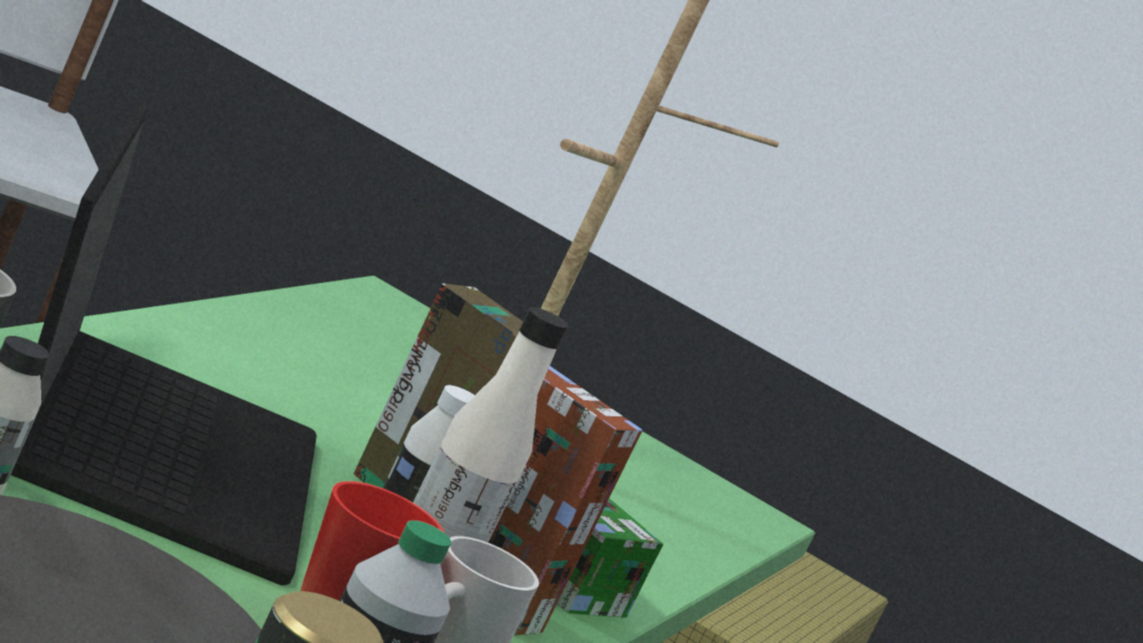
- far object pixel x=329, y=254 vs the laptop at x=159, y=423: Pixel x=329, y=254.
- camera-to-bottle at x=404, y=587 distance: 1.54 meters.
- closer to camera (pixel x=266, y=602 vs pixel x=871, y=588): Pixel x=266, y=602.
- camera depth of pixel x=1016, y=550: 5.58 meters.
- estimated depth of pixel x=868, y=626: 3.28 meters.
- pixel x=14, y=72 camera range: 5.54 meters.
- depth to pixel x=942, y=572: 5.15 meters.
